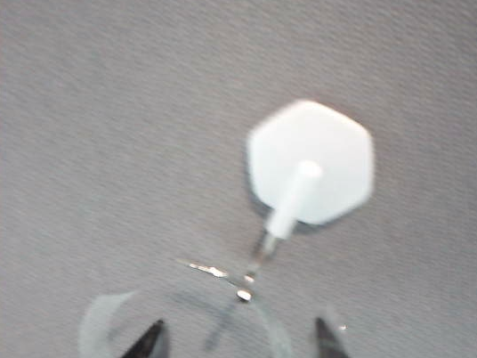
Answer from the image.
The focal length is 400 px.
Q: Which way and how far, horizontally and vertically, to line the fingers up with the hook at (311, 163)?
a. 0.016 m right / 0.028 m down
b. 0.016 m right / 0.028 m up
A: b
Q: How far is the earring at (230, 282) laterally from where the fingertips are?
A: 0.007 m left.
Q: How far in front of the tool tip does the earring at (230, 282) sit along the gripper's axis, ignoring sideways offset?
A: 0.024 m.
Q: What is the forward (approach-axis) distance from the jaw tips to the hook at (311, 163)?
a. 0.057 m
b. 0.027 m
A: b
